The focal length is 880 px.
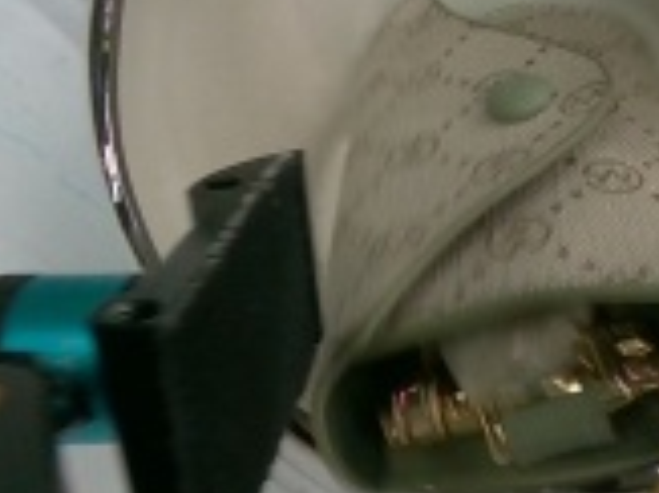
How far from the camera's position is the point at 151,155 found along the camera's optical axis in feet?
0.468

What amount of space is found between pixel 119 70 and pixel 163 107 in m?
0.011

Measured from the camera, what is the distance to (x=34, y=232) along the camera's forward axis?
203 millimetres

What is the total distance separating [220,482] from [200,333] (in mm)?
14

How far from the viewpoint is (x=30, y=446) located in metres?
0.070

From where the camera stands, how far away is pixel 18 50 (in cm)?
21.9

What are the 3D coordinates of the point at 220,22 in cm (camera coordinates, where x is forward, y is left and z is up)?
(15.4, 1.7, 3.7)

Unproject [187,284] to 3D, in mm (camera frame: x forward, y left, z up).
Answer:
(83, 12, -3)

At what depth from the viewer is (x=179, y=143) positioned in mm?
148

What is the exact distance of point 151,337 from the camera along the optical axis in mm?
76

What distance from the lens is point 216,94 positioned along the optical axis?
0.510 ft

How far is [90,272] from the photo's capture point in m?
0.200
